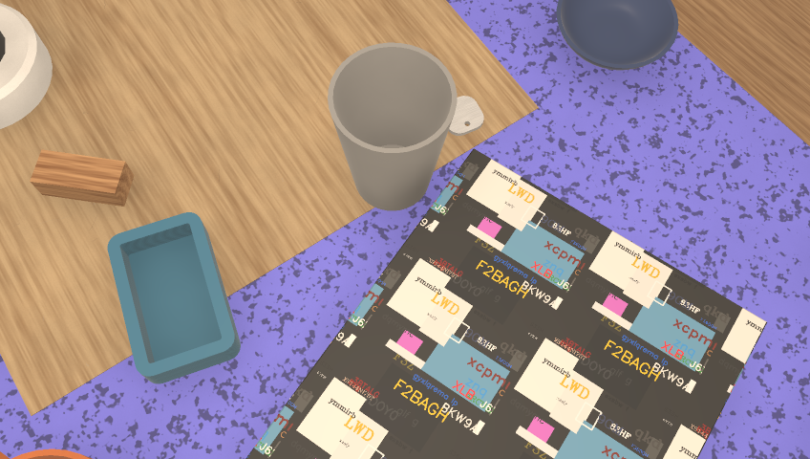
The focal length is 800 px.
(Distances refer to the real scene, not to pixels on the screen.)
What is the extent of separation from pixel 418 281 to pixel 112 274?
0.668 ft

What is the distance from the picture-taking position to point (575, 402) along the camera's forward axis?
428mm

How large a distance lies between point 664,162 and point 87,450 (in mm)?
415

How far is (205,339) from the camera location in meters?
0.491

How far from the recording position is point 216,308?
481mm

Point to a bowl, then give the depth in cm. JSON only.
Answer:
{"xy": [618, 31], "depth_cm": 58.8}

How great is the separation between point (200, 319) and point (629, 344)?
0.259m

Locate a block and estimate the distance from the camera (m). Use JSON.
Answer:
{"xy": [82, 178], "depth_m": 0.514}

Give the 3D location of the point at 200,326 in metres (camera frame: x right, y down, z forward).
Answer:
(-0.127, 0.060, 0.494)

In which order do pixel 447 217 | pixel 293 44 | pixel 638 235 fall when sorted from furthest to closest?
1. pixel 293 44
2. pixel 638 235
3. pixel 447 217

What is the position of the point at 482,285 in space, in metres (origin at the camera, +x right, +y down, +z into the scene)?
(0.044, 0.032, 0.454)

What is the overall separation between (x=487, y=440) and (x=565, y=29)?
30.9 cm

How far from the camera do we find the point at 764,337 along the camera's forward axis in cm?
50.2

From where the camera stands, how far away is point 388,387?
1.409 feet

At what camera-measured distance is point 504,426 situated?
42.3 cm

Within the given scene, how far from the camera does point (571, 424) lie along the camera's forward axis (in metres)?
0.424

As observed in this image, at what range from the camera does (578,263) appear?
0.460m

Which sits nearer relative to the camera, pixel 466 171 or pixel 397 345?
pixel 397 345

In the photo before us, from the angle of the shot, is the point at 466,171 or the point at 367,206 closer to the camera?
the point at 466,171
